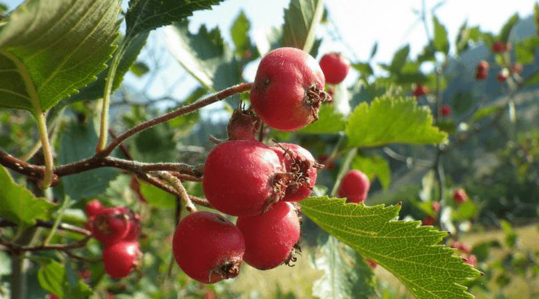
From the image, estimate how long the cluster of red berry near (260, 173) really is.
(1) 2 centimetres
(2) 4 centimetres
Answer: (2) 4 centimetres
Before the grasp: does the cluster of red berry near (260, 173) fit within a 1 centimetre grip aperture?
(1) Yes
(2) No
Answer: (2) No
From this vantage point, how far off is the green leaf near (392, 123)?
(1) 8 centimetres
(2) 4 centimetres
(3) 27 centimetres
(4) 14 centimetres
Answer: (4) 14 centimetres
